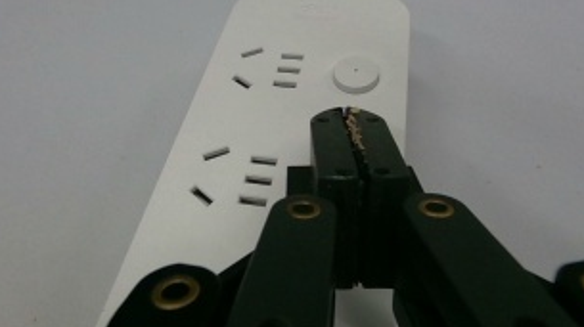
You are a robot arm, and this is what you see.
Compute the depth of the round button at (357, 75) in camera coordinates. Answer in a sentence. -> Relative to the camera, the round button at (357, 75) sits at a depth of 134 millimeters.
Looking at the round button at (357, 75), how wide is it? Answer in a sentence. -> Width-wise, the round button at (357, 75) comes in at 14 millimeters.
